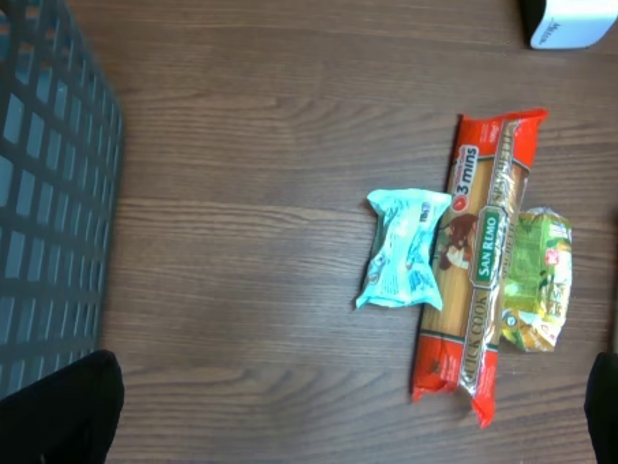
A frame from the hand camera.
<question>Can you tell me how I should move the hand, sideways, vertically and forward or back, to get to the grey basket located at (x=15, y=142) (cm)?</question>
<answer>19.4 cm to the left, 0.0 cm up, 17.8 cm forward</answer>
